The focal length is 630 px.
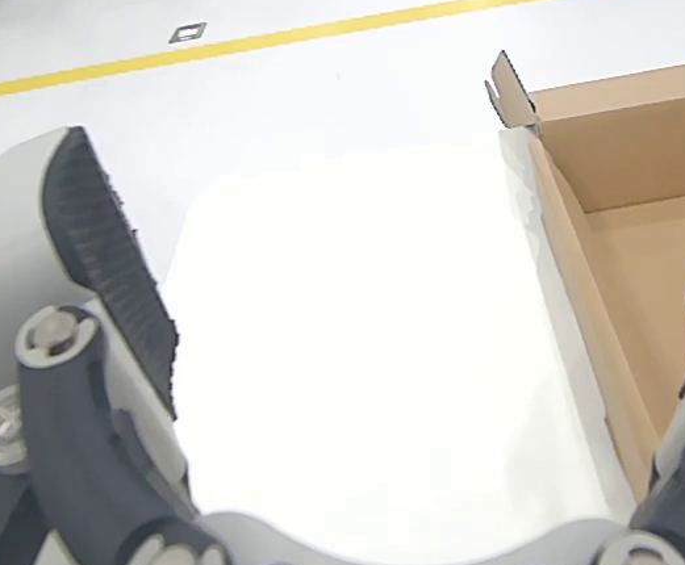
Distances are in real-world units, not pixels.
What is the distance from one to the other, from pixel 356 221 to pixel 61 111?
1.978 m

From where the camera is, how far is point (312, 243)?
1.412 feet

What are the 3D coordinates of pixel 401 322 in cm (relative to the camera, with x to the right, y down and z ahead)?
(3.5, 2.3, 37.6)

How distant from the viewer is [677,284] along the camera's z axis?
338 mm

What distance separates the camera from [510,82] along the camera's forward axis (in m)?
0.387

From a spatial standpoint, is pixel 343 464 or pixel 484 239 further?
pixel 484 239

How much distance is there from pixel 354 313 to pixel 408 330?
1.39 inches

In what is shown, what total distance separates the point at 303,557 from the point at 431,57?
74.01 inches

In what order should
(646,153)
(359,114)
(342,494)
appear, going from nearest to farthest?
(342,494), (646,153), (359,114)

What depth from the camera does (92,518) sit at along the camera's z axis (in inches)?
2.88

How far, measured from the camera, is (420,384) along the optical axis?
34.9cm

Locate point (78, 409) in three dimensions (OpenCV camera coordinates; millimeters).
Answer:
(-30, 14, 79)

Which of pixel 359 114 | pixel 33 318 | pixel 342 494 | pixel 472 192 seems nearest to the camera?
pixel 33 318

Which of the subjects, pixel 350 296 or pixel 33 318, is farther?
pixel 350 296

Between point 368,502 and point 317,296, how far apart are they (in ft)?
0.424

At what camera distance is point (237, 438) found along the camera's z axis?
0.354m

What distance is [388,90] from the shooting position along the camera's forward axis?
1740 mm

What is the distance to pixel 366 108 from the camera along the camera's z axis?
1.711 meters

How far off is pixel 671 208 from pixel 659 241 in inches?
1.13

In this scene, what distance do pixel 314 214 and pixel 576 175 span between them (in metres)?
0.181

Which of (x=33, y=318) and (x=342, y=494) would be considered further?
(x=342, y=494)

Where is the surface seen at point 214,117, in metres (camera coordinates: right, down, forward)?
(-0.381, -0.485, 1.858)

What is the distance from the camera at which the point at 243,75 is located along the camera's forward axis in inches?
77.36
